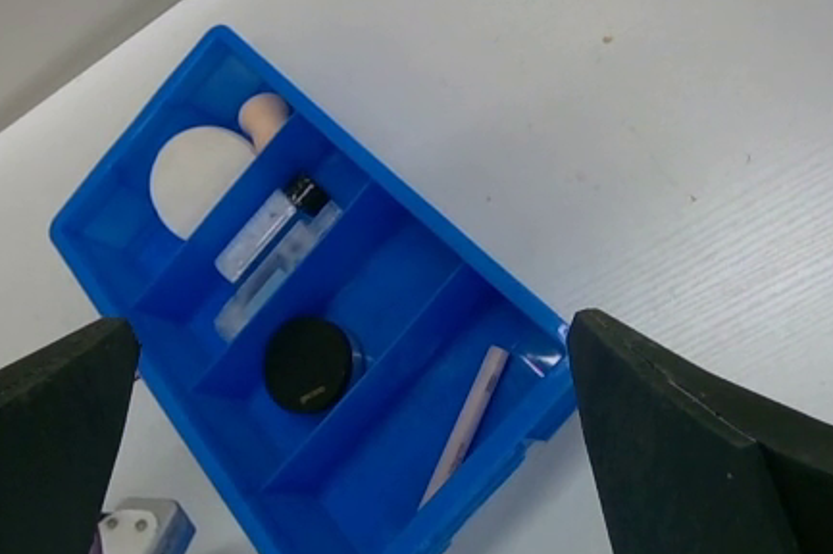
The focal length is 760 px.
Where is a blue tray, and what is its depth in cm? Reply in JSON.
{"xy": [324, 489], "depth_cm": 47.0}
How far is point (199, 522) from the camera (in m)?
0.513
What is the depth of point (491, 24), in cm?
52.7
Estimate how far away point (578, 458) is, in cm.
42.0
